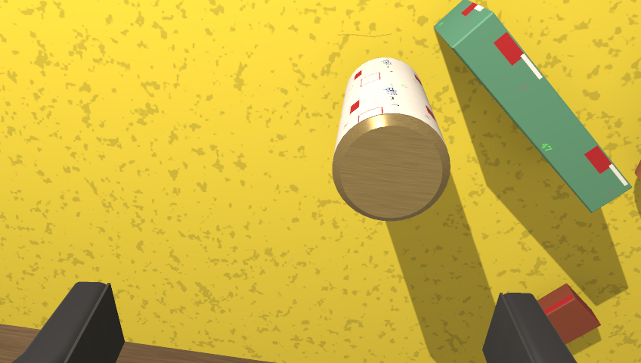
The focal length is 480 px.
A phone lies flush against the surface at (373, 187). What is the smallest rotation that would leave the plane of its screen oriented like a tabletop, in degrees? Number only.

0

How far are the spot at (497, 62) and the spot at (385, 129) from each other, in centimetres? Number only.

8.1

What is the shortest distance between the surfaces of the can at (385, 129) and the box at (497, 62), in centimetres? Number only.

2.7

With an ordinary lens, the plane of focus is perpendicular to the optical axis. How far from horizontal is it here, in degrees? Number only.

26

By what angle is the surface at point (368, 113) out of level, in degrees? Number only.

90

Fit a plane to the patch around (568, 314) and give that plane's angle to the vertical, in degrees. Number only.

90

